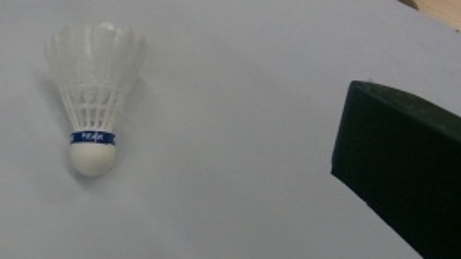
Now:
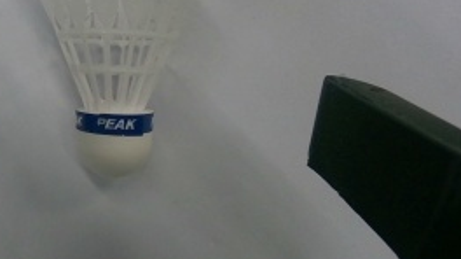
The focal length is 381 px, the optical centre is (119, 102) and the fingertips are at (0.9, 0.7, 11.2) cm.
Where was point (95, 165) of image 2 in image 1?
[79, 164]
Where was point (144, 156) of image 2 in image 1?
[109, 158]
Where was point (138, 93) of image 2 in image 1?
[105, 120]
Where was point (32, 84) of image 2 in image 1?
[44, 130]
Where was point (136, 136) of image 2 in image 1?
[104, 143]
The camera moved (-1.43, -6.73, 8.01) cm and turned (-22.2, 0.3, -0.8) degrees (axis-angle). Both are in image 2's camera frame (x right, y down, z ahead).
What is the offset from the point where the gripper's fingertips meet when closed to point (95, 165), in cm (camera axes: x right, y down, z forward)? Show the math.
In image 1: (79, 164)
Lens distortion: small
With the camera's turn undone = (79, 164) rotated by (22.2, -0.3, 0.8) degrees = (77, 14)
Parallax in y = 14 - 165 = -151 px
Pixels from centre = 14 - 102 = -88 px
Depth = (focal length * move down - pixels from centre * move ahead) / parallax = (381 * (-6.73) - (-88) * 8.01) / (-151) = (-2564.13 - (-704.88)) / (-151) = -1859.25 / (-151) = 12.3 cm
Right of the camera = (x - centre x) * depth / focal length = (95 - 119) * 12.3 / 381 = -0.8 cm
Down from the camera = (y - centre y) * depth / focal length = (165 - 102) * 12.3 / 381 = 2.0 cm
Offset = (right, down, depth) - fingertips = (-0.8, 2.0, 12.3) - (0.9, 0.7, 11.2) = (-1.7, 1.3, 1.1) cm
Would the fingertips close on that exact spot? maybe
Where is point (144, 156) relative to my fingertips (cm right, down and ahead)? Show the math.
In image 1: (109, 158)
Lens distortion: small
With the camera's turn undone = (109, 158) rotated by (22.2, -0.3, 0.8) degrees = (107, 8)
Parallax in y = 8 - 156 = -148 px
Pixels from centre = 8 - 102 = -94 px
Depth = (focal length * move down - pixels from centre * move ahead) / parallax = (381 * (-6.73) - (-94) * 8.01) / (-148) = (-2564.13 - (-752.94)) / (-148) = -1811.19 / (-148) = 12.2 cm
Right of the camera = (x - centre x) * depth / focal length = (144 - 119) * 12.2 / 381 = 0.8 cm
Down from the camera = (y - centre y) * depth / focal length = (156 - 102) * 12.2 / 381 = 1.7 cm
Offset = (right, down, depth) - fingertips = (0.8, 1.7, 12.2) - (0.9, 0.7, 11.2) = (-0.1, 1.0, 1.0) cm
Would the fingertips close on that exact spot? maybe
